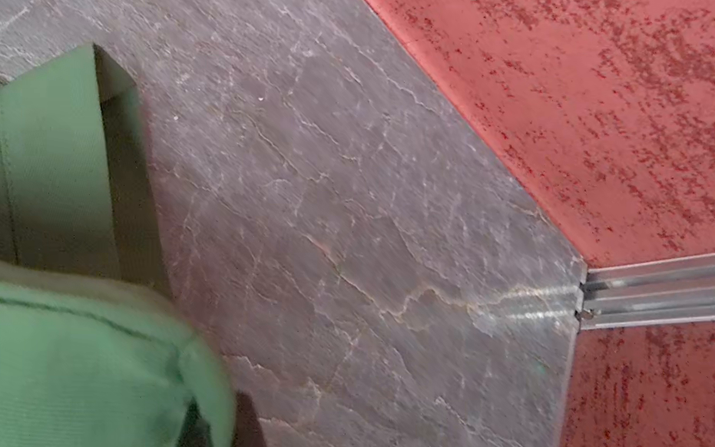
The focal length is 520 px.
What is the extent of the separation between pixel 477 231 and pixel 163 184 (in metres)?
0.251

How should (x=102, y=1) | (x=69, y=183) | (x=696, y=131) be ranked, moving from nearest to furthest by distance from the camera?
(x=69, y=183) < (x=102, y=1) < (x=696, y=131)

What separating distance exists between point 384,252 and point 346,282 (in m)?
0.039

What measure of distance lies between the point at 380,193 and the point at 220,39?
0.473 feet

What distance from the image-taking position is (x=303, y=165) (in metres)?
0.325

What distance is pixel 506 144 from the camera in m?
0.495

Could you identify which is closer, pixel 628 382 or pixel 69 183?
pixel 69 183

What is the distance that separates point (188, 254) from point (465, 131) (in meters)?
0.267

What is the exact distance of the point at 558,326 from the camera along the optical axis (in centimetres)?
46.4

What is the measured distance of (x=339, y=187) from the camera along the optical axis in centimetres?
34.1

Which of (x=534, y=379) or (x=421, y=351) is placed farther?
(x=534, y=379)

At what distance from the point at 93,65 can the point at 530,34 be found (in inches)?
12.75

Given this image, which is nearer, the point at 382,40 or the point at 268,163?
the point at 268,163

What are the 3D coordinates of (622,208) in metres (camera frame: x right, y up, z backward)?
(0.206, 0.017, -0.506)

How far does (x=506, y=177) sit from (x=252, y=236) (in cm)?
25.4

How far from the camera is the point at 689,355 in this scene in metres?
0.506

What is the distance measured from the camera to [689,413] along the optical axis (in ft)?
1.572

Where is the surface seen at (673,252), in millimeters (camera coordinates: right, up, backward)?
(247, -15, -524)

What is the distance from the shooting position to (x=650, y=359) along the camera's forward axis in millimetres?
524

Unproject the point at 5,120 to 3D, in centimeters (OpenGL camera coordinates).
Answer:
(-14.3, 3.7, -18.1)

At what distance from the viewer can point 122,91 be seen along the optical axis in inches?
9.55

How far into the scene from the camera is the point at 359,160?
360 mm

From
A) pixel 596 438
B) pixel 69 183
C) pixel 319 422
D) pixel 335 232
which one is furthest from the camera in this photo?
pixel 596 438
